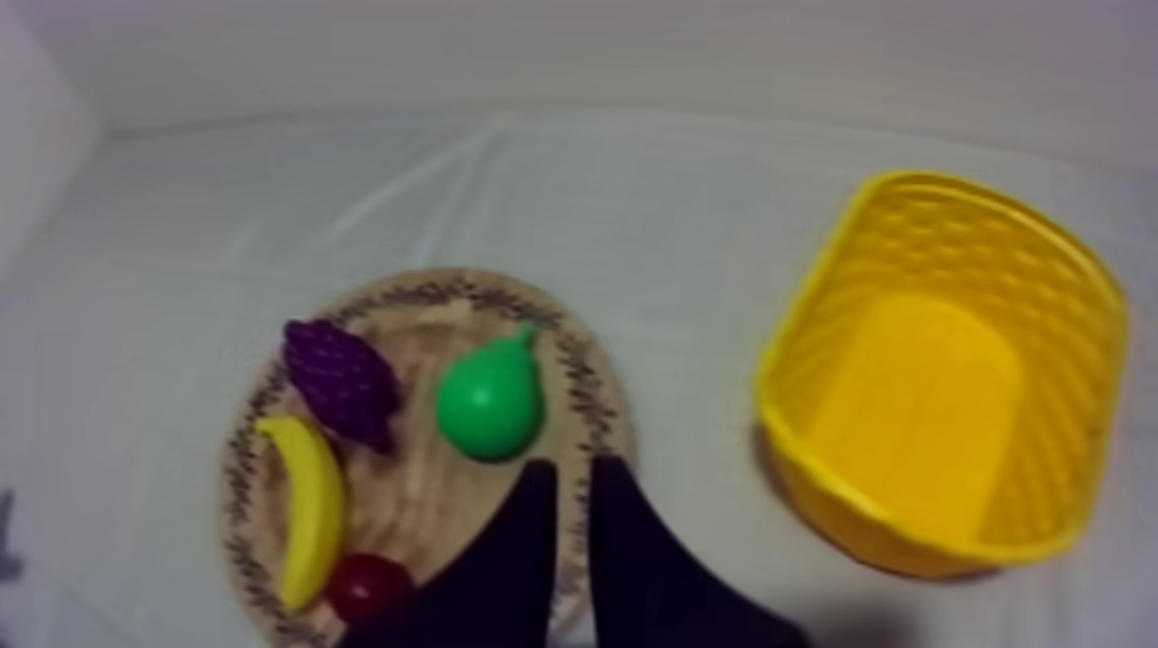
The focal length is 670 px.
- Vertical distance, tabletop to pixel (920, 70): 7 centimeters
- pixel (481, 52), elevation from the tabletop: 6 centimeters
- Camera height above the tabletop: 39 centimeters
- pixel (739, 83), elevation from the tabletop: 3 centimeters
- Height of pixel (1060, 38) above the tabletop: 12 centimeters
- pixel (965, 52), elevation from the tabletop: 9 centimeters
